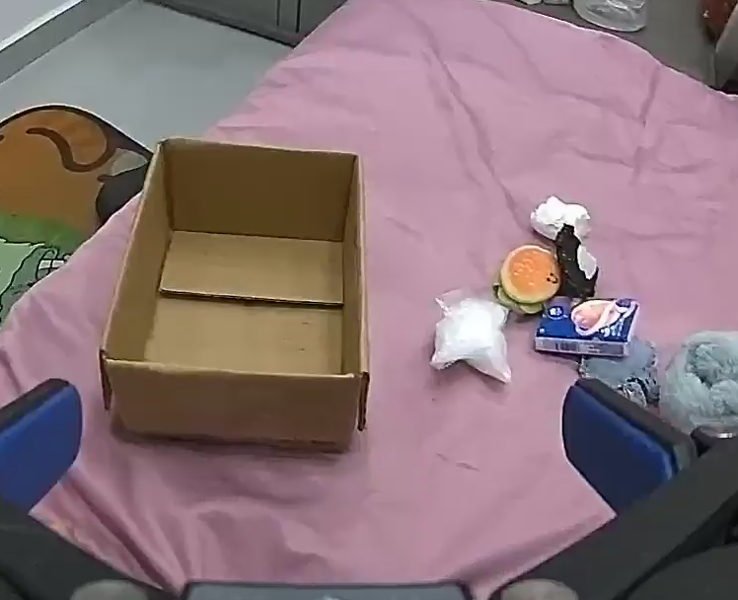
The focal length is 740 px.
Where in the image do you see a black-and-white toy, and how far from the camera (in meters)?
(576, 259), 0.564 meters

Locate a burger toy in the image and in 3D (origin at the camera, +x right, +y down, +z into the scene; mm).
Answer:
(527, 278), at (122, -15, 559)

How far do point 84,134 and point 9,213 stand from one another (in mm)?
255

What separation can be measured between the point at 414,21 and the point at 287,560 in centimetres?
64.5

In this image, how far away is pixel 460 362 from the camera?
533mm

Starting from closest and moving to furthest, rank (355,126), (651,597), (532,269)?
1. (651,597)
2. (532,269)
3. (355,126)

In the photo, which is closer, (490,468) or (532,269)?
(490,468)

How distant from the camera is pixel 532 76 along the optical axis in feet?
2.566

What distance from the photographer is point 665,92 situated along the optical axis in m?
0.789

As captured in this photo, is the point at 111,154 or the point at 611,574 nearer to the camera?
the point at 611,574

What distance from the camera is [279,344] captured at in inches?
20.62

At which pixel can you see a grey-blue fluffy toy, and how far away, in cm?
(724, 379), 44.7 cm

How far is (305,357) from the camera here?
51.9 centimetres

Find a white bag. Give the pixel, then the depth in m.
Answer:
[470, 335], 0.513 m

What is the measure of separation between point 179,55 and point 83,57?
229 mm

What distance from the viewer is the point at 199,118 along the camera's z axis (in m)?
1.449

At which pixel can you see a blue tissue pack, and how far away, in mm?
(588, 328), 519 mm

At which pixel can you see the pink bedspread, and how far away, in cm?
[581,145], 71.3 cm

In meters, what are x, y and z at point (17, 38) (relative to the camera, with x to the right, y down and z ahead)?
(-0.788, -0.570, 1.434)

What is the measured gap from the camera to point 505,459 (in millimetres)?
482

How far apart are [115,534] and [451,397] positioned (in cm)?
24.4

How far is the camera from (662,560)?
0.070 metres

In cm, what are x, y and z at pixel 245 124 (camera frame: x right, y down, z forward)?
(-11.9, -16.8, 68.8)
